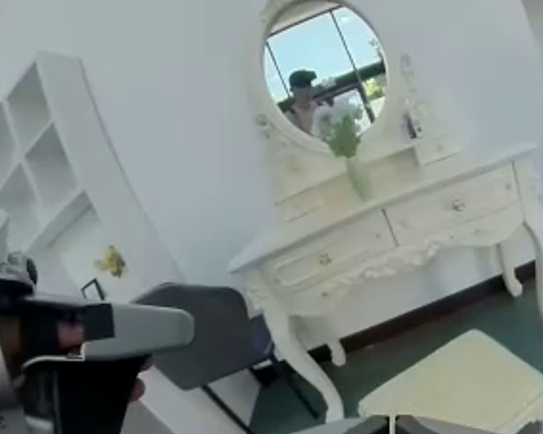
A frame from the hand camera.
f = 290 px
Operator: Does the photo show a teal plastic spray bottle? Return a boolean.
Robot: False
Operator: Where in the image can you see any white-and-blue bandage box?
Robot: This photo doesn't show any white-and-blue bandage box.
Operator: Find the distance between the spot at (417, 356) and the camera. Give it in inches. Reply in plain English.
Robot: Its depth is about 40.5 inches.
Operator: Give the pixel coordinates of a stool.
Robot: (461, 381)
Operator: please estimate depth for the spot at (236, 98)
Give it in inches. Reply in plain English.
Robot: Its depth is about 46.5 inches.
